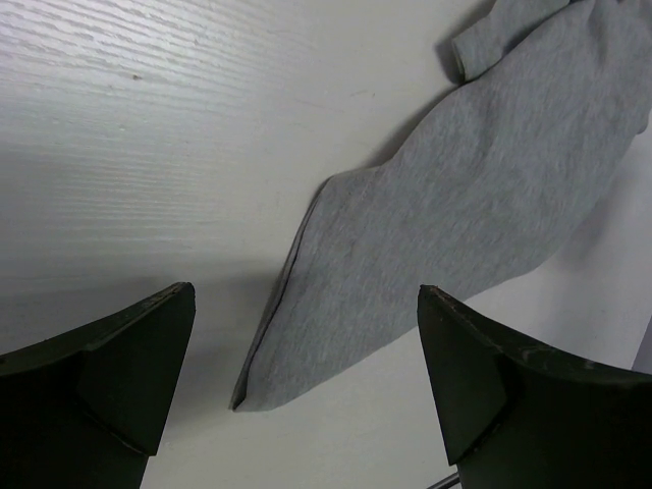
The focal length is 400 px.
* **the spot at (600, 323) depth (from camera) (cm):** 51.2
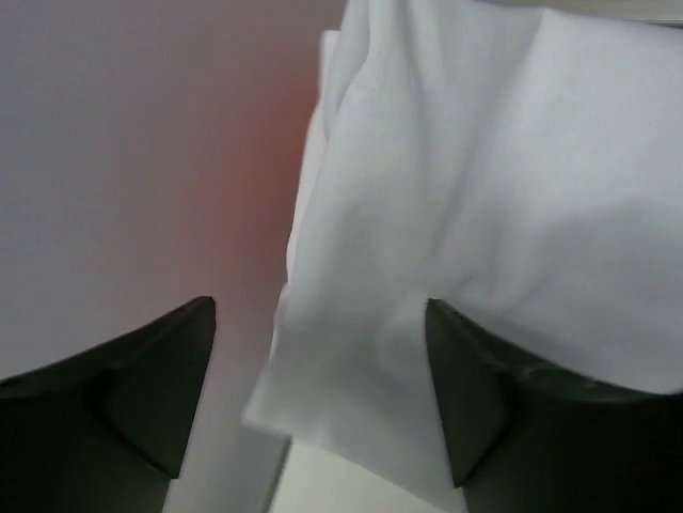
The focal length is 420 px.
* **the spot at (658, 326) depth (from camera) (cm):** 15.0
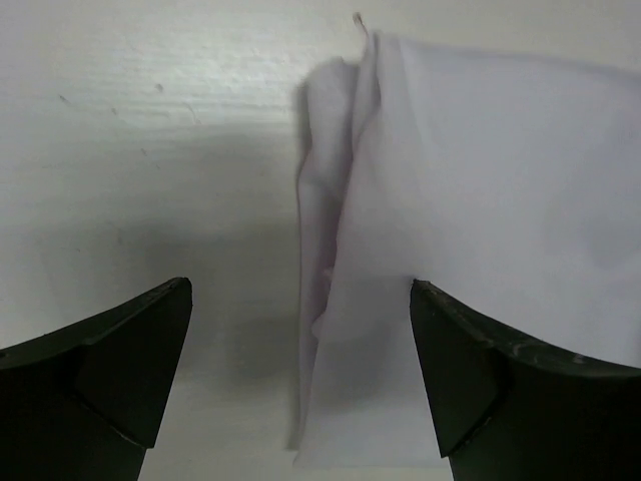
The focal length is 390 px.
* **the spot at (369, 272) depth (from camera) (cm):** 16.8
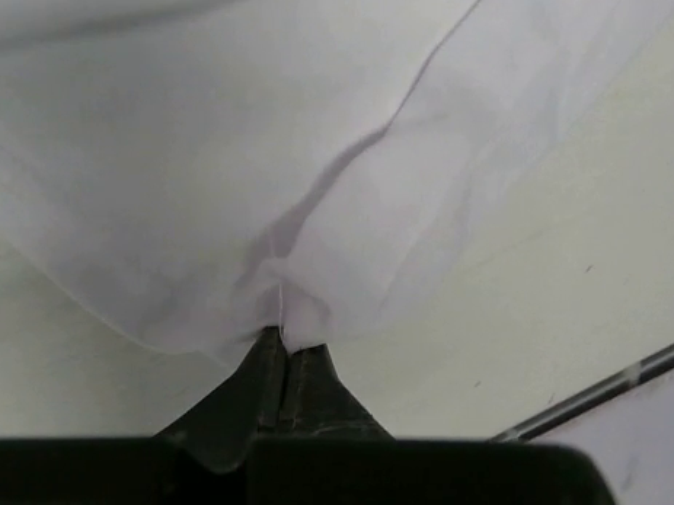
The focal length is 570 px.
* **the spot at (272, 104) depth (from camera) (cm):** 14.1
